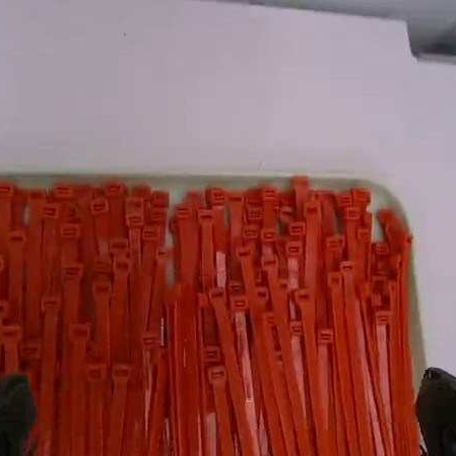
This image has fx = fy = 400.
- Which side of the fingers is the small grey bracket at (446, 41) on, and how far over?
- About 16.8cm right, I think.
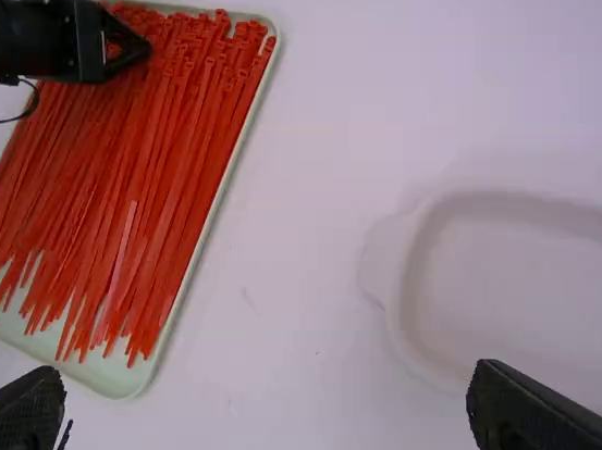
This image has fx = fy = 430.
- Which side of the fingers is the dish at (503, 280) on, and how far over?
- About 16.9cm right, I think.
